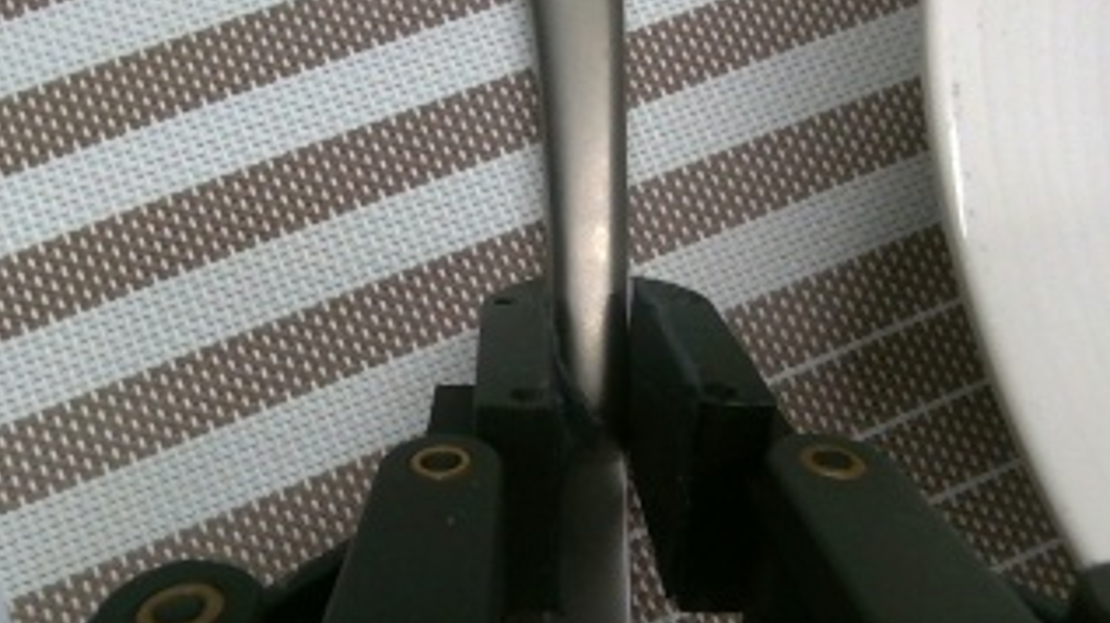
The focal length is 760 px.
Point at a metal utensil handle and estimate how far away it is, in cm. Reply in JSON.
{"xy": [586, 295], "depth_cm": 9.6}
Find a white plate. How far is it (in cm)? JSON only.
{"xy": [1090, 12], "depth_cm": 9.0}
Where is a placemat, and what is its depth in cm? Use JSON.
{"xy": [187, 117], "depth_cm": 11.2}
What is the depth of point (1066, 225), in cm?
8.4
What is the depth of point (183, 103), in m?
0.112
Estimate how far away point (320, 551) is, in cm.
10.6
